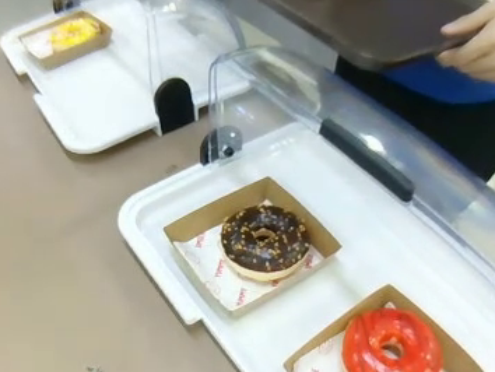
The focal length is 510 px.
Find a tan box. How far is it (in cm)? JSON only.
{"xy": [58, 59], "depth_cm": 78.3}
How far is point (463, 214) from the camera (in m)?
0.345
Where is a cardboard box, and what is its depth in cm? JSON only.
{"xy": [235, 294], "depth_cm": 50.9}
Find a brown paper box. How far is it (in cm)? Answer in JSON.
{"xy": [210, 216], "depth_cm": 55.5}
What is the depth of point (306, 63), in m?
0.477
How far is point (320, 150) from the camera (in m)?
0.642
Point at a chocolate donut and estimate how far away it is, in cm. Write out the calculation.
Position in the image: (266, 244)
Endpoints: (223, 249), (307, 235)
Apparent size = √((307 − 223)² + (249 − 235)²) = 85 px
Actual size ≈ 9.0 cm
Distance = focal length × actual size / apparent size = 510 × 9.0 / 85 = 54.0 cm
